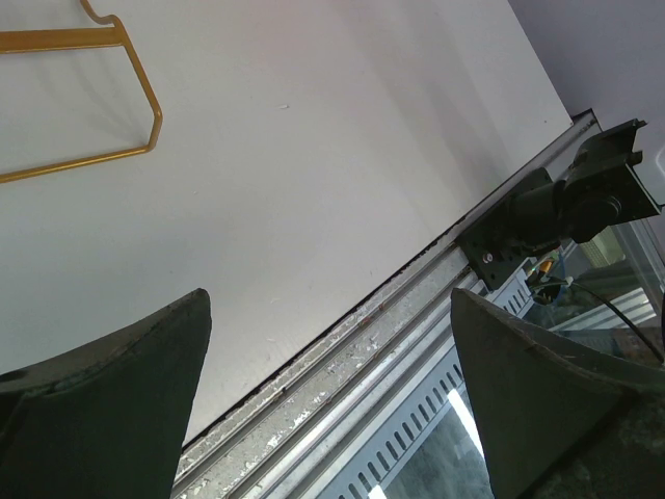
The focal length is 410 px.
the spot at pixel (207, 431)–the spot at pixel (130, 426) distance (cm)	19.7
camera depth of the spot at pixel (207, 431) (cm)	26.6
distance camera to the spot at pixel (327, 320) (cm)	32.8
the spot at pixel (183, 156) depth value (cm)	29.7
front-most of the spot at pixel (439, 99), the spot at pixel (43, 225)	spot at pixel (43, 225)
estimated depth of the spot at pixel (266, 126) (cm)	33.8
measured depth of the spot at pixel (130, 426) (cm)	9.0
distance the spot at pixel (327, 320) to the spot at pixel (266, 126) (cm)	16.9
